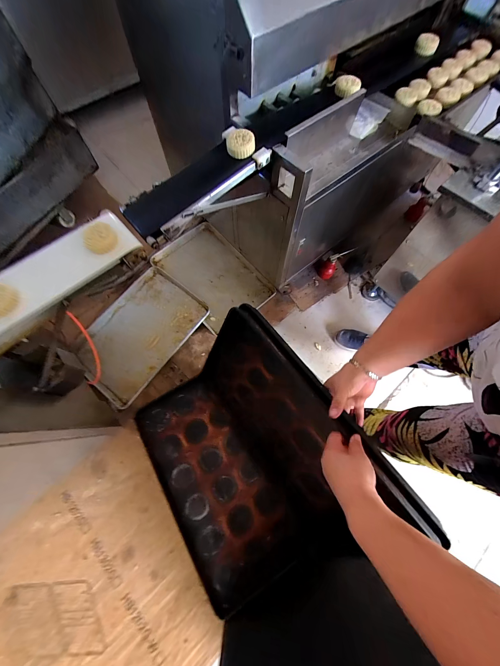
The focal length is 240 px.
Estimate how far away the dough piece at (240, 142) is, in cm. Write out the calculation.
Endpoints: (240, 128), (240, 160)
Real size ~ 8.1 cm
Size in pixels = 160 - 128 = 32 px
Distance = focal length * real size / size in pixels = 240 * 8.1 / 32 = 60.8 cm
